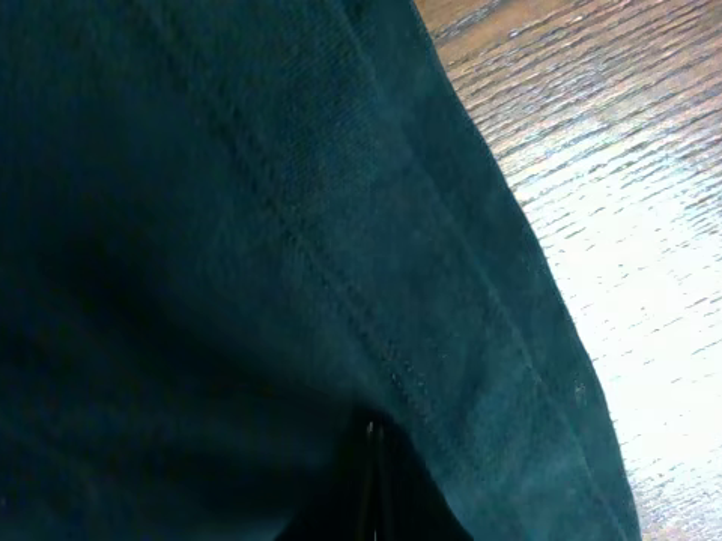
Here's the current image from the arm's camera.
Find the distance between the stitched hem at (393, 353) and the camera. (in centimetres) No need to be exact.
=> 9 centimeters
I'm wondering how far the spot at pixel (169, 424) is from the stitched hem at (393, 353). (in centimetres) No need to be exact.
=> 4 centimeters
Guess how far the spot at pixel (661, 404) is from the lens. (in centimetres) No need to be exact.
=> 11 centimeters
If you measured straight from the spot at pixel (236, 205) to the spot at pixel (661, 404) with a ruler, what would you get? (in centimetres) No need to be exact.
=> 10 centimeters
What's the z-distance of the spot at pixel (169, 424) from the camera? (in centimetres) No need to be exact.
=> 9 centimeters
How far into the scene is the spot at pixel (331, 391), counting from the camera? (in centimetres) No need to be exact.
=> 9 centimeters
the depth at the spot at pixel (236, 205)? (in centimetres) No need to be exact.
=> 8 centimeters
